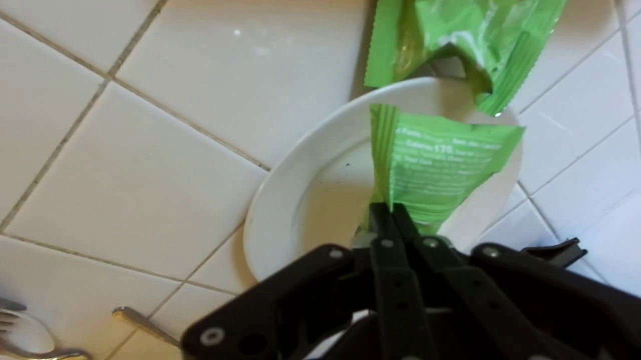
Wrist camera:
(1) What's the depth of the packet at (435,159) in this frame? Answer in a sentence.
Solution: From the viewpoint of this photo, the packet at (435,159) is 6.0in away.
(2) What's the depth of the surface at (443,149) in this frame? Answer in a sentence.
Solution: From the viewpoint of this photo, the surface at (443,149) is 6.0in away.
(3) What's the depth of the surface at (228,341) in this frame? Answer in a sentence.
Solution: From the viewpoint of this photo, the surface at (228,341) is 3.3in away.
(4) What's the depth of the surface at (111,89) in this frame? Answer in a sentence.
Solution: From the viewpoint of this photo, the surface at (111,89) is 6.5in away.
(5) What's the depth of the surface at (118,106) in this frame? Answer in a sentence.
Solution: From the viewpoint of this photo, the surface at (118,106) is 6.7in away.
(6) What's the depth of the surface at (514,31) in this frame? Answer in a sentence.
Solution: From the viewpoint of this photo, the surface at (514,31) is 7.1in away.
